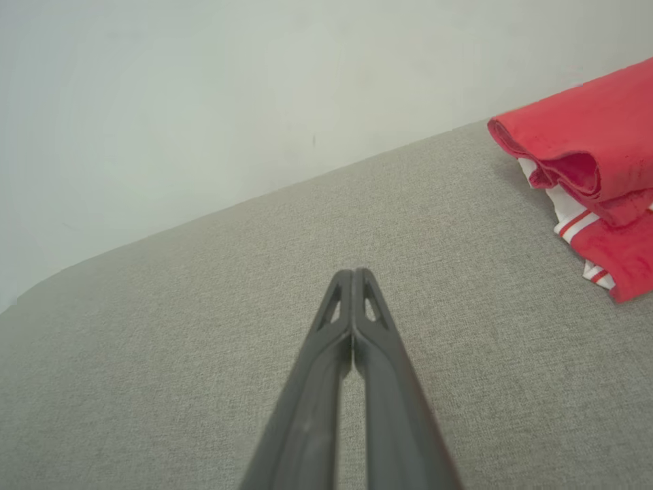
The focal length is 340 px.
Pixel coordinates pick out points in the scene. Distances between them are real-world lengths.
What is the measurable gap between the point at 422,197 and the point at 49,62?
645mm

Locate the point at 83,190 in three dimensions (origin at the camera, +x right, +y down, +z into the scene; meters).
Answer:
(-0.471, -0.103, 0.706)

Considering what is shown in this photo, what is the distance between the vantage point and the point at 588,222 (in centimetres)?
17.9

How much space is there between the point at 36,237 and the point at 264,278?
2.476ft

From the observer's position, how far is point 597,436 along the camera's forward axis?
12.0 cm

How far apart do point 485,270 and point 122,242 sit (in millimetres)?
780

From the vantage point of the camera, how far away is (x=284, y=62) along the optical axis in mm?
547

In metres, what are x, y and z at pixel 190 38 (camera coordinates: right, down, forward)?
(-0.202, -0.309, 0.545)

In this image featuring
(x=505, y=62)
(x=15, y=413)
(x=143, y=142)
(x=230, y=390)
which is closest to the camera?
(x=230, y=390)

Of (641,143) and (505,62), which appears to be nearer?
(641,143)

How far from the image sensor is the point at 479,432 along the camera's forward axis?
0.140 m

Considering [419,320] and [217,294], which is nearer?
[419,320]

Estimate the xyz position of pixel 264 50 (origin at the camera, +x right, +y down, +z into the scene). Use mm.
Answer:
(-92, -294, 542)

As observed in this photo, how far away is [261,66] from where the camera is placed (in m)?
0.553

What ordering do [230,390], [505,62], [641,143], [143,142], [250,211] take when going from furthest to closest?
[143,142], [505,62], [250,211], [230,390], [641,143]

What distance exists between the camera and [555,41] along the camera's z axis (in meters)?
0.482

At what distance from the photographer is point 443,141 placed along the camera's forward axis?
37.8cm

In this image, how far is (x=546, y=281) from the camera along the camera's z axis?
0.179 m

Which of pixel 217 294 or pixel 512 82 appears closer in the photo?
pixel 217 294

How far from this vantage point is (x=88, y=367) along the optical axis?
29.5 centimetres

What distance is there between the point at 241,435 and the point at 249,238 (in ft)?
0.682

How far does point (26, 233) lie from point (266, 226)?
2.317 ft

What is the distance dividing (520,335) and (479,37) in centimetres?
50.4
